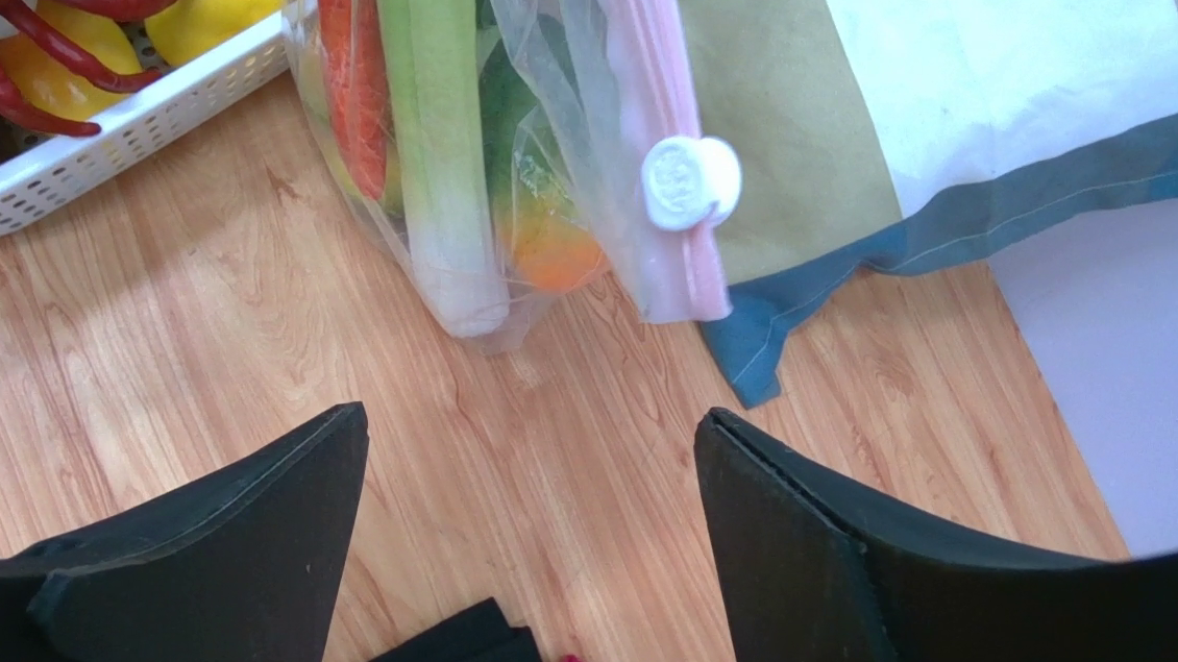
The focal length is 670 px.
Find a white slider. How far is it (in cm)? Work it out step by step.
Position in the image: (689, 180)
Endpoints: (642, 184), (741, 184)
Apparent span = 741 - 642 = 99 px
Physical span ~ 1.8 cm
Distance = focal length * physical span / apparent span = 670 * 1.8 / 99 = 12.2 cm
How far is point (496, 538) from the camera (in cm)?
38.2
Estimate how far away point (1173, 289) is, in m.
0.448
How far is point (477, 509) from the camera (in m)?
0.382
